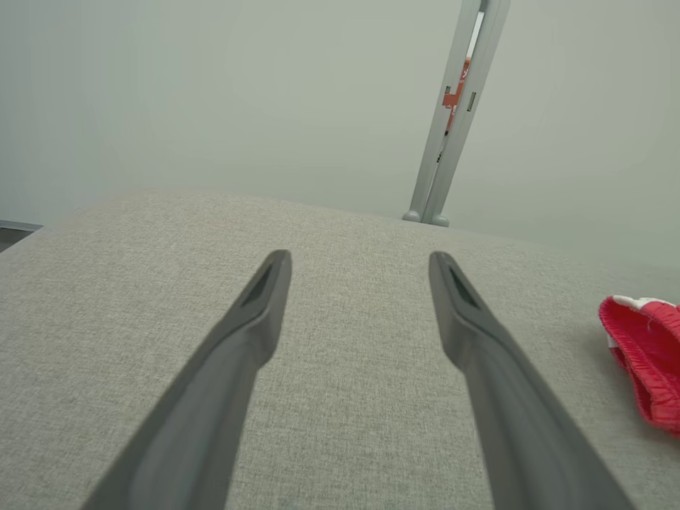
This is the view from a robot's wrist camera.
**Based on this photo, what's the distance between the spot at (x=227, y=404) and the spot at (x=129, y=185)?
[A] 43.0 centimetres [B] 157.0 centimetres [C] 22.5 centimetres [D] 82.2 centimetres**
[D] 82.2 centimetres

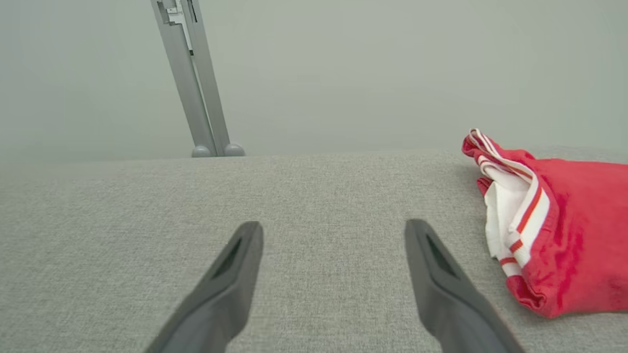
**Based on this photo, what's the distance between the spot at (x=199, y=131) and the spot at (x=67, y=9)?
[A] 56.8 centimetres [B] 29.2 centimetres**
[B] 29.2 centimetres

